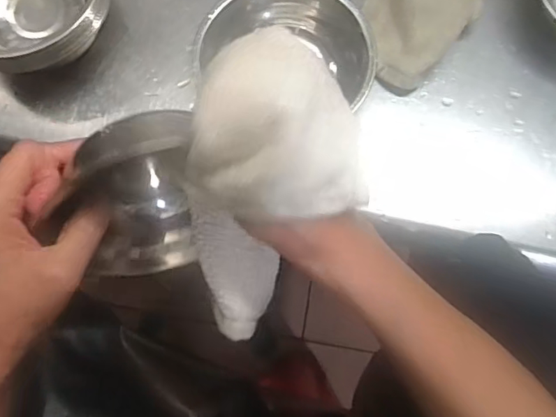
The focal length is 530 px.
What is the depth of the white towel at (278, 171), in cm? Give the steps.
Edges: (213, 59), (253, 332)
True size: about 15.6 cm
Apparent size = sqrt((253 - 213)^2 + (332 - 59)^2) = 276 px
Distance = focal length * true size / apparent size = 530 * 15.6 / 276 = 30.0 cm
